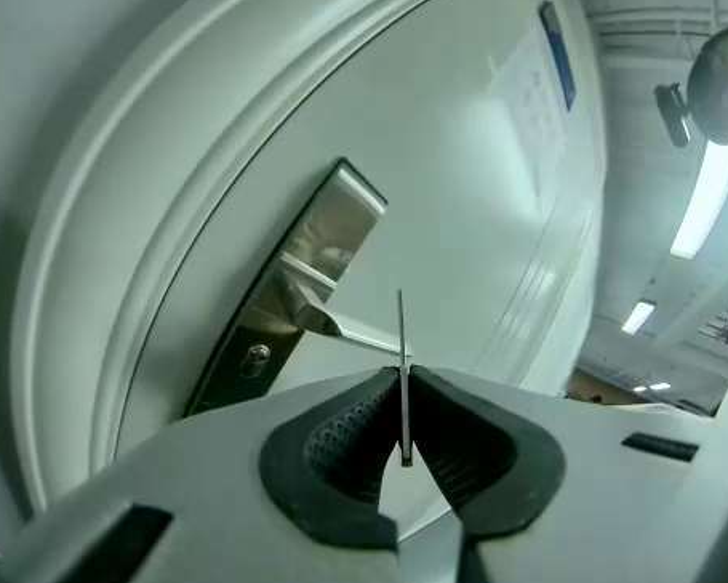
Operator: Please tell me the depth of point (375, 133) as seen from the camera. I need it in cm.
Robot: Close to 20.8 centimeters.
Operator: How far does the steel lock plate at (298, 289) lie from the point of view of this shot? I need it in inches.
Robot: About 8.4 inches from the camera.
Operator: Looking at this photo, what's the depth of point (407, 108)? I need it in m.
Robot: Point (407, 108) sits about 0.210 meters away.
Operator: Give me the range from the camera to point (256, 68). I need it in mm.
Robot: Roughly 127 millimeters from the viewpoint.
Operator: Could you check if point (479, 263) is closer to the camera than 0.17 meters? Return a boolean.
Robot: false
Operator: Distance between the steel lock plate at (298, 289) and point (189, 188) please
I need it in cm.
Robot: Roughly 11.8 centimeters in a straight line.
